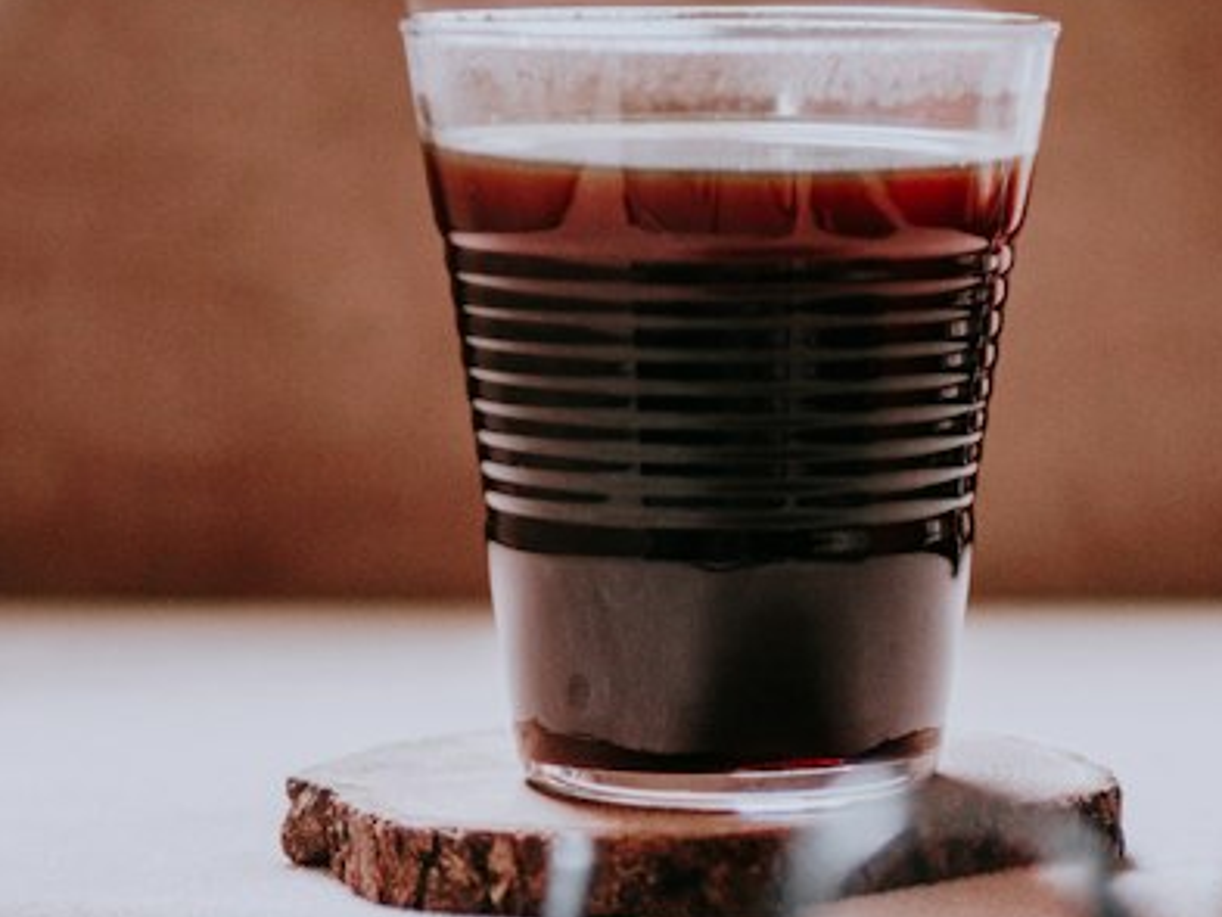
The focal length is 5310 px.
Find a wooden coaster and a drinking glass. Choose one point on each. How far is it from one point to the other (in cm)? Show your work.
Wooden coaster: at (638, 856), depth ≈ 65.2 cm
Drinking glass: at (729, 374), depth ≈ 65.6 cm
Difference across the image ≈ 6.0 cm
Depth difference = 65.6 - 65.2 = 0.4 cm
Distance = √(difference across the image² + depth difference²) = √(6.0² + 0.4²) = 6.0 cm
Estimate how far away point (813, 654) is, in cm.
67.0
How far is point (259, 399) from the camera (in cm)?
89.9
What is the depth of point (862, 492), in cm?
66.6
